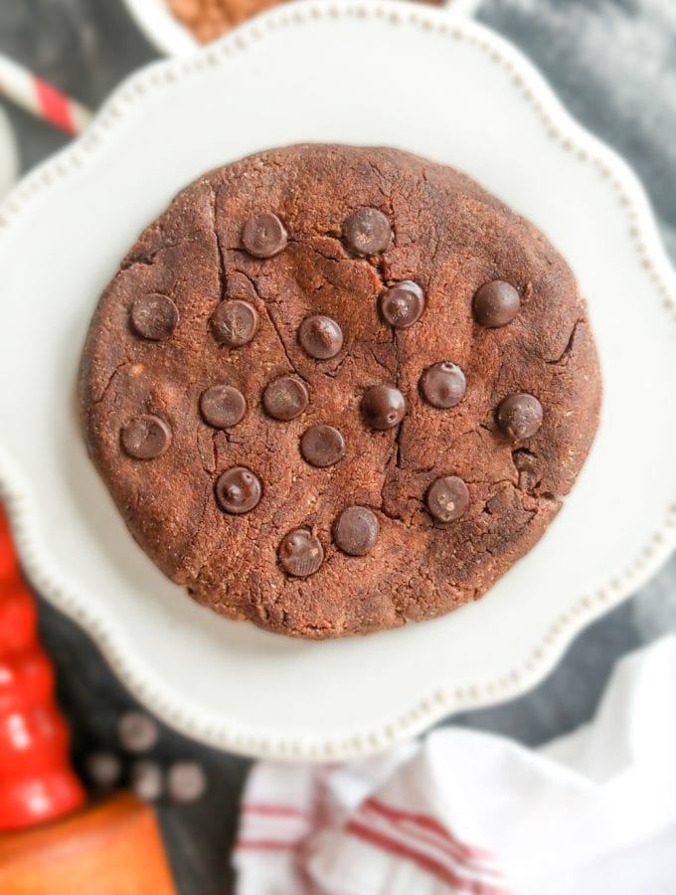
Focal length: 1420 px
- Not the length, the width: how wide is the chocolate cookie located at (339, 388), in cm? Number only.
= 10.3
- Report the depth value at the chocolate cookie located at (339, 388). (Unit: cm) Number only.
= 28.4
